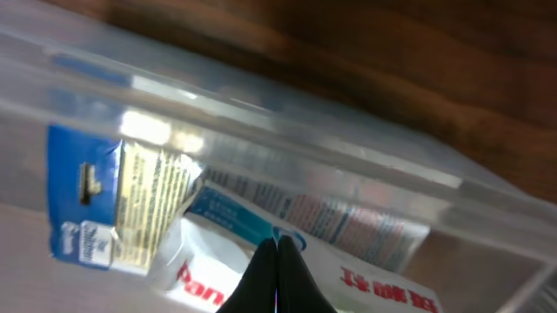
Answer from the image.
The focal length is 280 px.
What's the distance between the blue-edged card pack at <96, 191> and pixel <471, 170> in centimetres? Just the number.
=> 18.5
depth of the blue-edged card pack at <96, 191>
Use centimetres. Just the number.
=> 12.0
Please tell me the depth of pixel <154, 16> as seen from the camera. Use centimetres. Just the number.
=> 11.9
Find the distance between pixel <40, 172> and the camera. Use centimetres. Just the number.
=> 14.9
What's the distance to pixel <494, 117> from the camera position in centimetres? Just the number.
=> 14.3
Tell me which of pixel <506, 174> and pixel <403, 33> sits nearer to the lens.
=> pixel <403, 33>
